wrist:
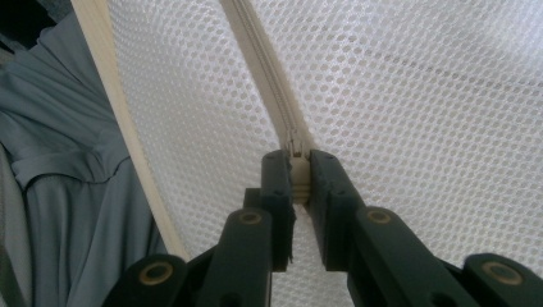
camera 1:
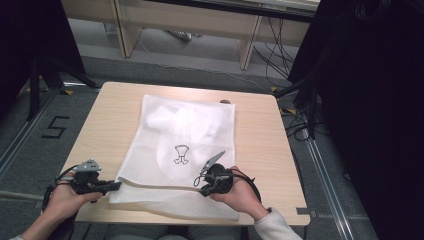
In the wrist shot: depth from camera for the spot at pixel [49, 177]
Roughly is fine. About 8 inches.
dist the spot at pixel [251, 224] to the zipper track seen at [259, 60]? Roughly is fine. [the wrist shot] Approximately 3 inches.
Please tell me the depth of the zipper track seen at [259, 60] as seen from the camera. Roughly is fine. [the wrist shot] The zipper track seen at [259, 60] sits about 4 inches away.
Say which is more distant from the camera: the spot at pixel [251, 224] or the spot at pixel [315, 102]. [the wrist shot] The spot at pixel [315, 102] is farther.
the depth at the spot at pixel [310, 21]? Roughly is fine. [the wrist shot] Its depth is about 5 inches.
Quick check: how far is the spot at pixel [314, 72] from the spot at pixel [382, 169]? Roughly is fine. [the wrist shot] About 2 inches, straight-line.
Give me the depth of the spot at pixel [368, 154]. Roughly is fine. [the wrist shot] Roughly 4 inches from the viewpoint.
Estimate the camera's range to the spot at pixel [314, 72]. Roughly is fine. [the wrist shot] Depth: 4 inches.
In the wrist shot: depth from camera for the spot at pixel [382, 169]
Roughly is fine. I'd say 5 inches.
